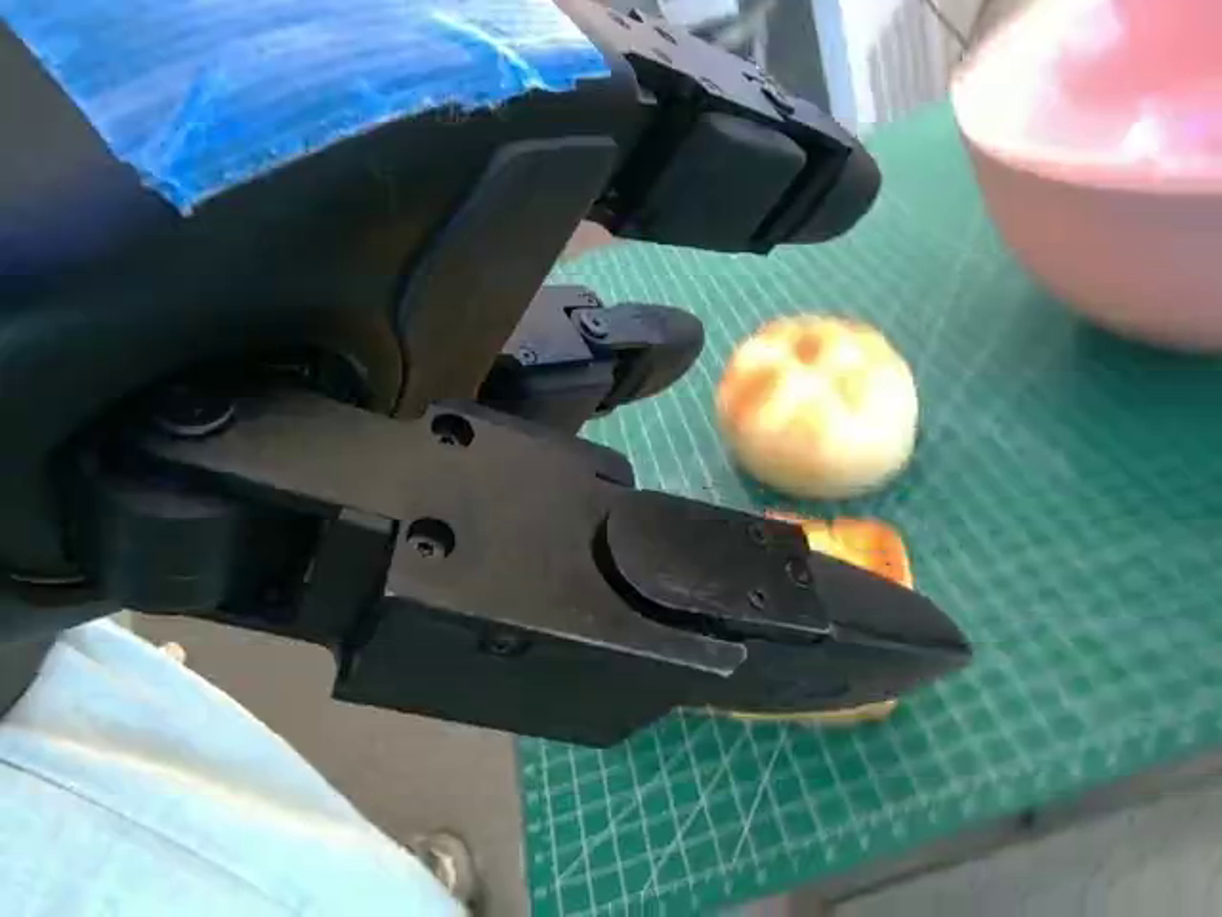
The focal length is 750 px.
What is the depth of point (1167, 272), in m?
0.22
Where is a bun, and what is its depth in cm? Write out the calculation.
Location: (820, 402)
Opposite edges: (715, 406), (919, 406)
Apparent span = 919 − 715 = 204 px
Real span ≈ 7.8 cm
Distance from the camera = focal length × real span / apparent span = 750 × 7.8 / 204 = 28.7 cm
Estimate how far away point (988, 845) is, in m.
0.19
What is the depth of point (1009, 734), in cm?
20.6
